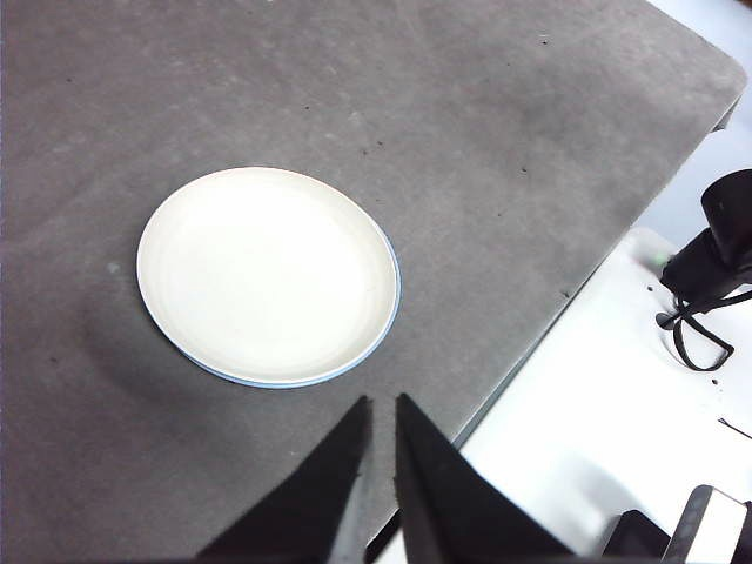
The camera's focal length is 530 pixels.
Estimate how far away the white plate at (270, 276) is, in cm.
43.6
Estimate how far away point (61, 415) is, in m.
0.366
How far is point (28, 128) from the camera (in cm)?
48.3
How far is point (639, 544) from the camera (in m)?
0.388
